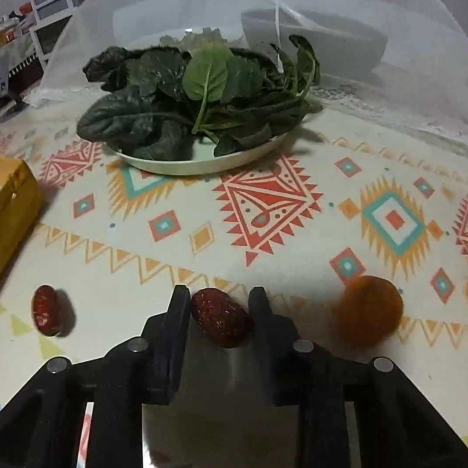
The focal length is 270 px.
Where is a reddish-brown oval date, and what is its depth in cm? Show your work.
Pixel: (226, 324)
Edges: (204, 332), (234, 301)
Size in the image = sqrt((234 - 204)**2 + (332 - 301)**2) = 43 px
Physical size ~ 1.8 cm
Distance = focal length * physical size / size in the image = 270 * 1.8 / 43 = 11.3 cm
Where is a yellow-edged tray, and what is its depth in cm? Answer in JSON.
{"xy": [16, 187], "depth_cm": 15.3}
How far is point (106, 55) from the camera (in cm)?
20.5
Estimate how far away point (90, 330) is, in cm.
12.6
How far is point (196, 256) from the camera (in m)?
0.151
